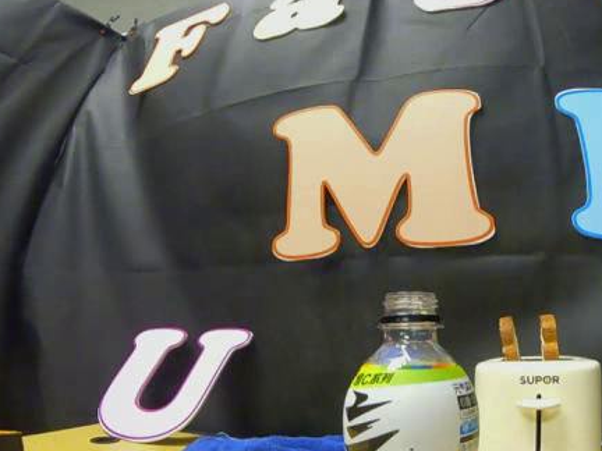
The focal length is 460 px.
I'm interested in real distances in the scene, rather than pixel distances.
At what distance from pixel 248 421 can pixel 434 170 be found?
61.1cm

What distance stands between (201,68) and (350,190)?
64.6 cm

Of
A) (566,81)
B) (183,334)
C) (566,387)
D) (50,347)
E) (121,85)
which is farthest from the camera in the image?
(121,85)

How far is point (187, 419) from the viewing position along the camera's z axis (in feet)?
2.434

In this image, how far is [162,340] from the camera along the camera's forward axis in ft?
2.940

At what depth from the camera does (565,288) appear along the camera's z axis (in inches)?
22.28

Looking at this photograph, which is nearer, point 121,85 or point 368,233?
point 368,233

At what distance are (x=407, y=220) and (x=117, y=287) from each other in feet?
2.366

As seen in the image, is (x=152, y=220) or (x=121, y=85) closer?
(x=152, y=220)

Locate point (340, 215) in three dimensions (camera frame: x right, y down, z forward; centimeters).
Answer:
(6.9, -2.1, 79.2)

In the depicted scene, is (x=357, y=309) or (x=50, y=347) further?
(x=50, y=347)

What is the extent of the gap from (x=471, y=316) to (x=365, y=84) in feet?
1.803

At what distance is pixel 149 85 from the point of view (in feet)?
4.115

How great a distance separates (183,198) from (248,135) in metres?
0.209

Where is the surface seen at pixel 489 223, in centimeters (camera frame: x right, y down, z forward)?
(29.1, -1.2, 65.9)

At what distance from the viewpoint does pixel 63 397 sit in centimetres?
104.9

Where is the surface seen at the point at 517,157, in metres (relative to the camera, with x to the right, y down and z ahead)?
(0.335, -0.140, 0.661)

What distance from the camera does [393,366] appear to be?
178mm

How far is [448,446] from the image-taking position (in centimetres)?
15.7

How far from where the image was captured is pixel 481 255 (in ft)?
2.143

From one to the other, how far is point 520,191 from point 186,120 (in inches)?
31.31

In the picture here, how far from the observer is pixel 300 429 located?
711 mm

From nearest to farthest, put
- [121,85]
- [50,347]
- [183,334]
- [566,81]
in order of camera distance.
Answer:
[566,81], [183,334], [50,347], [121,85]
